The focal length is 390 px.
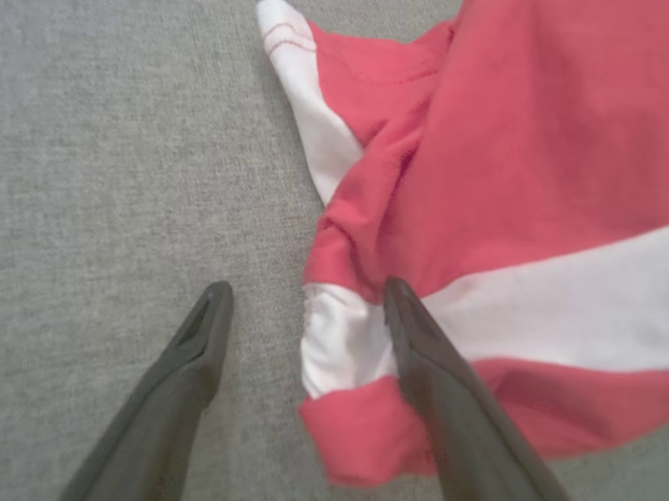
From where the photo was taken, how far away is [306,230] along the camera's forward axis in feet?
0.376

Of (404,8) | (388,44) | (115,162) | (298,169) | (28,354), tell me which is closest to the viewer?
(28,354)

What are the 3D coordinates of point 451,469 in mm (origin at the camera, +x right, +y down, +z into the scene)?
(20, 38, 67)

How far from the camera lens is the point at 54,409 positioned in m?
0.076

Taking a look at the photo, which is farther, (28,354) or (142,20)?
(142,20)

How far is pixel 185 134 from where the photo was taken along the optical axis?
109 millimetres

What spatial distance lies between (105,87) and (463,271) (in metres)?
0.113

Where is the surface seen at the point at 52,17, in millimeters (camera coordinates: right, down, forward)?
(-82, -69, 105)

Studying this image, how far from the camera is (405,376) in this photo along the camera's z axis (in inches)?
3.32

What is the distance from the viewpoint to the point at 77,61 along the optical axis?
0.103m

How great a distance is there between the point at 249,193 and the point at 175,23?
6.5 cm

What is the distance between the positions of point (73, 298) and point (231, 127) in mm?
65

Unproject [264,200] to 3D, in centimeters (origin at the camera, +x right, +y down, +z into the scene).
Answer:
(-2.0, -1.5, 11.2)

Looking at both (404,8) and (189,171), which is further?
(404,8)

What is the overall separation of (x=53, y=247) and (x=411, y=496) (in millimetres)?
113

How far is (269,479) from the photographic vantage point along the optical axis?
0.091 m

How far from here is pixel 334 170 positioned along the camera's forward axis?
116 mm

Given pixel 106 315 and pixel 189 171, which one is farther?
pixel 189 171

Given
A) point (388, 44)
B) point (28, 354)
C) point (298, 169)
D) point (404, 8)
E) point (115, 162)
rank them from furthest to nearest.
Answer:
point (404, 8) > point (388, 44) > point (298, 169) > point (115, 162) > point (28, 354)

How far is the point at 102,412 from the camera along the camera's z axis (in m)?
0.080

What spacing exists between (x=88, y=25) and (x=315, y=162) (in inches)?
3.12

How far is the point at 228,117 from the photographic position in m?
0.117

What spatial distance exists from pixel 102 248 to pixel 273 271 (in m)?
0.043
